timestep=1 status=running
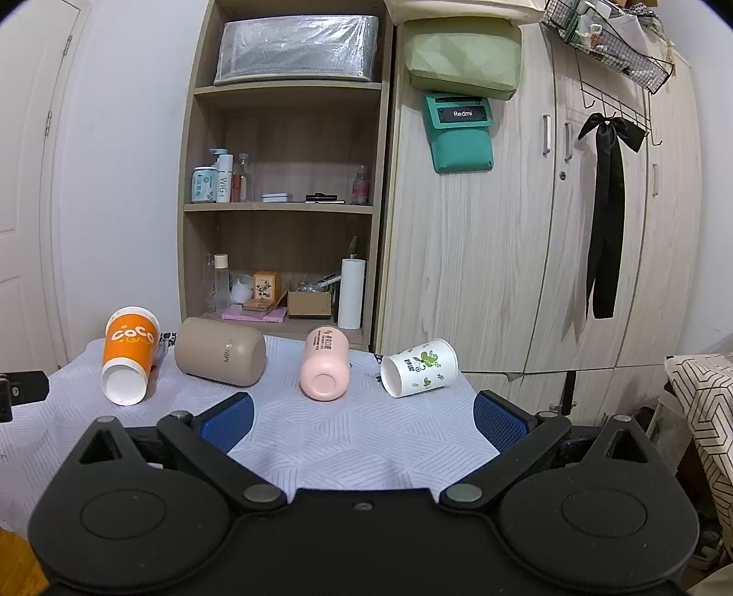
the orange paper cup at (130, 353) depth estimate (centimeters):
34
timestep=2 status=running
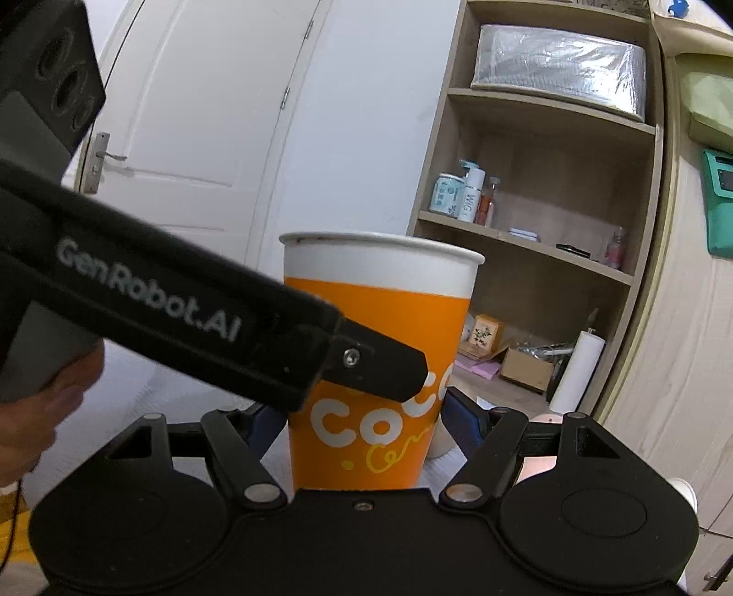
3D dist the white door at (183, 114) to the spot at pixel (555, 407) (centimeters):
143
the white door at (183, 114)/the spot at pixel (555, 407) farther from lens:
white door at (183, 114)
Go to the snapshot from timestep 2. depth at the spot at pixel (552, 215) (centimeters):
78
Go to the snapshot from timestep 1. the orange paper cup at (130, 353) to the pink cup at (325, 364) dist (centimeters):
24
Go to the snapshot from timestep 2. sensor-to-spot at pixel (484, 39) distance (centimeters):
54
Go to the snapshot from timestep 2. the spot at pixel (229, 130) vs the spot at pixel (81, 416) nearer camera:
spot at pixel (81, 416)
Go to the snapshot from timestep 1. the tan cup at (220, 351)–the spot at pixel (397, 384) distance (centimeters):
22
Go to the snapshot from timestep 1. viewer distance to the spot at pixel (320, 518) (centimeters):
5
